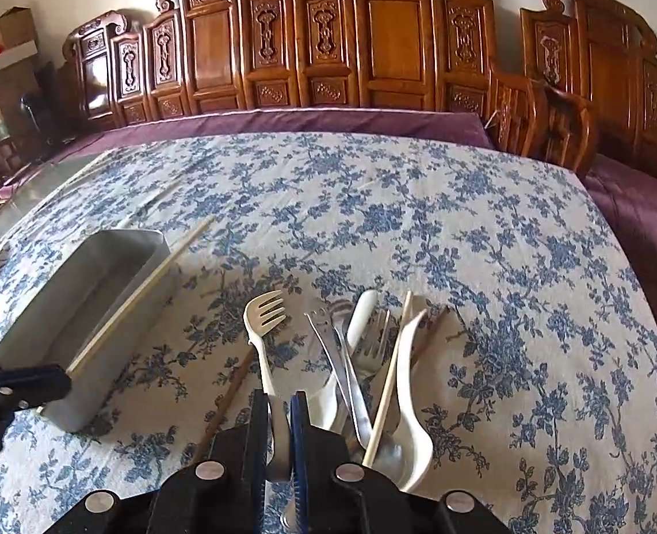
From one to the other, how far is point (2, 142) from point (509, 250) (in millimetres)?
2077

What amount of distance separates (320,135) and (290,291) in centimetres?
41.6

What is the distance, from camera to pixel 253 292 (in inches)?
13.00

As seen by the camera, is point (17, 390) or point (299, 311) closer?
point (17, 390)

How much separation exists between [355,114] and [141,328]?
1001mm

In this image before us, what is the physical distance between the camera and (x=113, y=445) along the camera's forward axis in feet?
0.682

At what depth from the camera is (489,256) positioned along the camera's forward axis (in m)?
0.358

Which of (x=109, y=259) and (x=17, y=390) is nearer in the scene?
(x=17, y=390)

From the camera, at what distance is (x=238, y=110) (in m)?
1.276

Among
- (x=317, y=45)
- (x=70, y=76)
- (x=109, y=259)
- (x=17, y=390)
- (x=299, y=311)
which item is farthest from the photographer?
(x=70, y=76)

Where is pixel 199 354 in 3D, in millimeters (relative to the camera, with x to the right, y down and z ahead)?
(-107, 72, 276)

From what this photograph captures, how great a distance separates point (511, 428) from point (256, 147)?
586 mm

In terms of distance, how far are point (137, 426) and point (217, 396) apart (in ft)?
0.229

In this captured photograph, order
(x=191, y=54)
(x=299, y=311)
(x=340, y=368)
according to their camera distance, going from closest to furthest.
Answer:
(x=340, y=368)
(x=299, y=311)
(x=191, y=54)

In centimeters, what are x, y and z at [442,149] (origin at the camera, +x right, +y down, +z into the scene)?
(20.3, -20.8, 57.8)

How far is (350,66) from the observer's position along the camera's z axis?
43.89 inches

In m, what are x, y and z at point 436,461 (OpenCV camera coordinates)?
(0.076, 0.124, 0.202)

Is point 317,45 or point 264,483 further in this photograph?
point 317,45

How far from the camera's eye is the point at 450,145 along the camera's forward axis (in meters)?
0.595

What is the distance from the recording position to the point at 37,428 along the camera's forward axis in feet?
0.690

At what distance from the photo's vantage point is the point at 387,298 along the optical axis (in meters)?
0.316

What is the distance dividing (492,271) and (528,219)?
141 millimetres

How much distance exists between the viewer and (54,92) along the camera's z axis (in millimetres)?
1400
